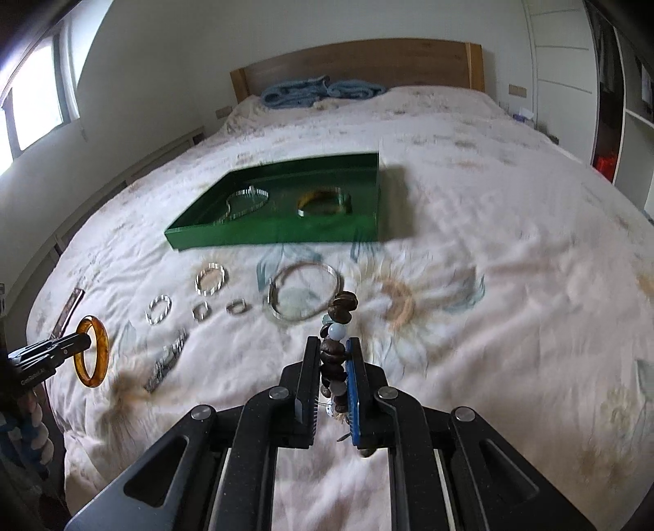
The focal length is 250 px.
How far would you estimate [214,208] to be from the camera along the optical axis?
1.325ft

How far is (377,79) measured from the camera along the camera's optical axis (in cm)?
130.0

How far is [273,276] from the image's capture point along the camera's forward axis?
250 mm

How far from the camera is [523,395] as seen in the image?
122mm

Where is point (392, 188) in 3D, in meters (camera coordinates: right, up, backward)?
(0.085, 0.131, -0.342)

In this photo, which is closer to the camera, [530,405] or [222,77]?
[530,405]

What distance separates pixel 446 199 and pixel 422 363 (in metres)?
0.233

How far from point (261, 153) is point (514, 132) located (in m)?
0.848

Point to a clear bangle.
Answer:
(247, 202)

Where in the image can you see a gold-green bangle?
(323, 202)

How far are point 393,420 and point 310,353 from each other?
4.9cm

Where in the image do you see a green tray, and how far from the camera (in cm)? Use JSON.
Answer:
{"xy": [278, 237], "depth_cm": 28.0}

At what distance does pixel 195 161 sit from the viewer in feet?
2.890

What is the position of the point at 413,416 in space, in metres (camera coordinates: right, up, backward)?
(0.024, -0.040, -0.063)

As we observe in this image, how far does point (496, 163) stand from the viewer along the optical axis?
37.8 centimetres

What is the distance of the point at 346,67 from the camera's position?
4.192 ft

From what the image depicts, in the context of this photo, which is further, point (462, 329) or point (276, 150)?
point (276, 150)

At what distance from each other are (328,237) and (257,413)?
0.221 m

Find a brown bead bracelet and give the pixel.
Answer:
[337,327]

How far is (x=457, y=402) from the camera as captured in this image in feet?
0.441

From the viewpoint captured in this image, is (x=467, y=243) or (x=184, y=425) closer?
(x=184, y=425)
